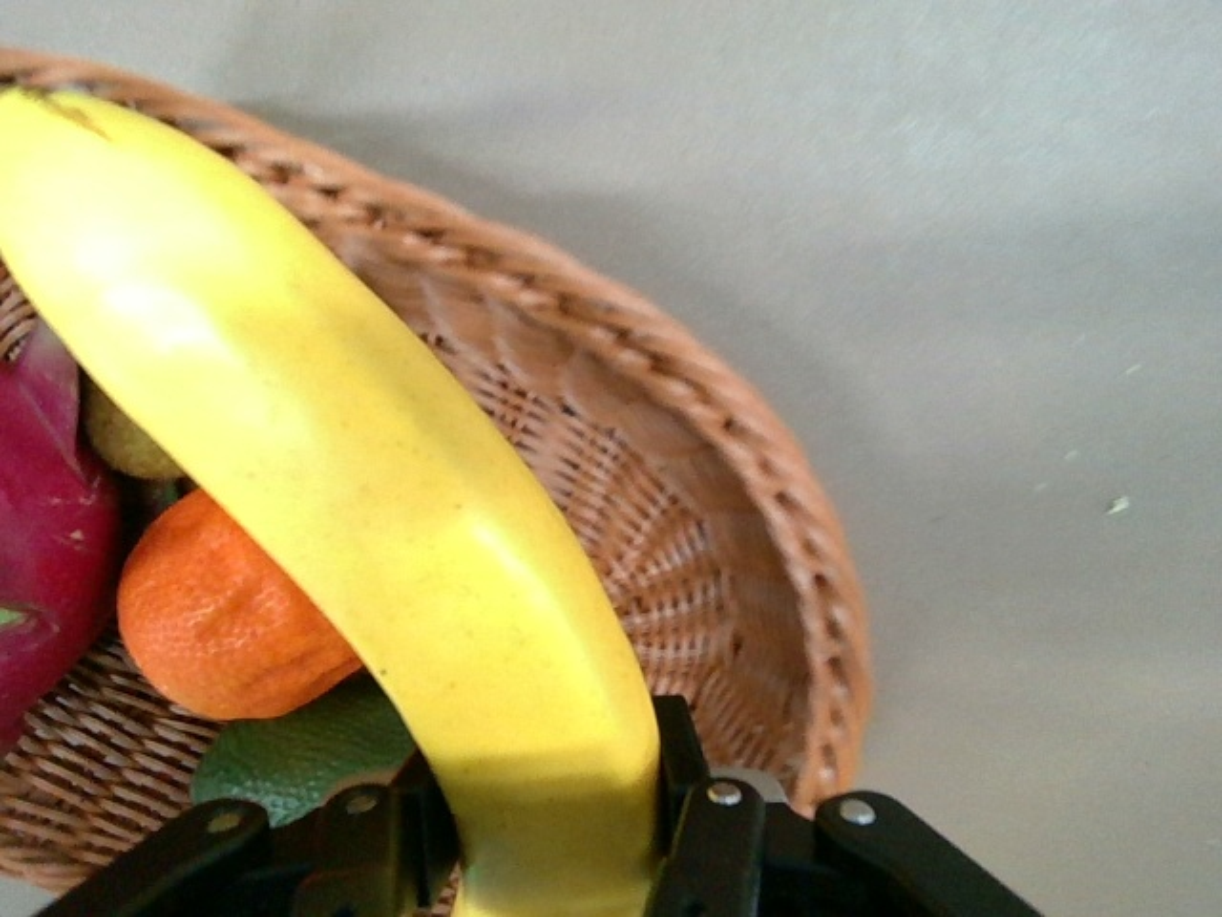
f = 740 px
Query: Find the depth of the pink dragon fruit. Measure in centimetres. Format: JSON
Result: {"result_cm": 20.8}
